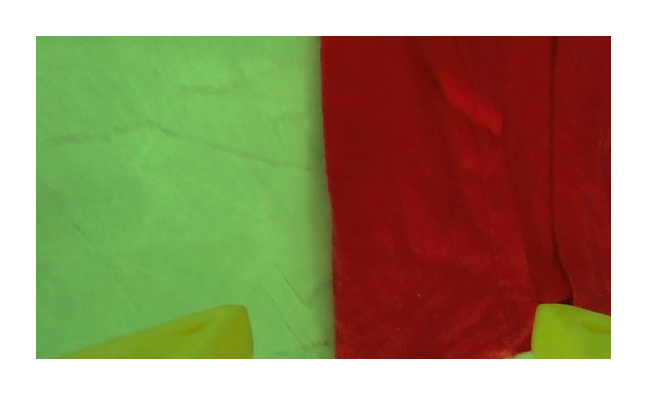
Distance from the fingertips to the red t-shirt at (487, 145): 141 millimeters.
